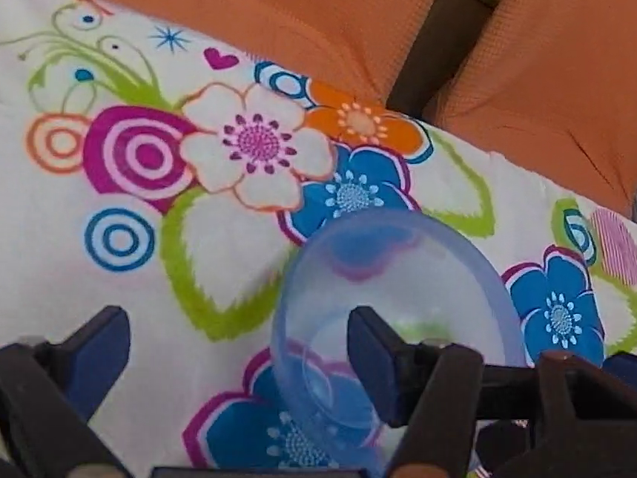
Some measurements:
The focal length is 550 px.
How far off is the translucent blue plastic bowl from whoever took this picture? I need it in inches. 9.0
